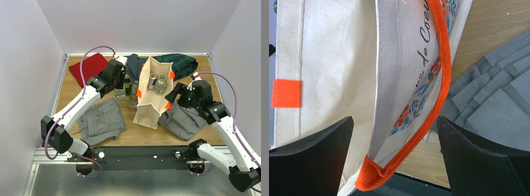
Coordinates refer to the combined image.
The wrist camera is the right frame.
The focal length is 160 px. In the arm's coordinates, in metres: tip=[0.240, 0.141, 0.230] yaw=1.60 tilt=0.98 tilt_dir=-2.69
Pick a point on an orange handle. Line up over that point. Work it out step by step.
Orange handle: pixel (444, 77)
Going straight down, the gripper lands at: (394, 120)
Offset right in the picture ≈ 0.017 m
Offset up in the picture ≈ 0.048 m
Picture right, in the arm's axes = (cos(yaw), sin(yaw)) = (cos(1.60), sin(1.60)) = (-0.029, 1.000)
Picture up, in the arm's axes = (-sin(yaw), cos(yaw)) = (-1.000, -0.029)
Move = offset right × picture right + offset up × picture up = 0.017 × (-0.029, 1.000) + 0.048 × (-1.000, -0.029) = (-0.048, 0.016) m
Goal = tip + move = (0.240, 0.141) + (-0.048, 0.016) = (0.192, 0.157) m
Distance to move = √((-0.048)² + 0.016²) = 0.051 m
Lined up already (within 0.02 m)? 0.051 ≥ 0.02, so no
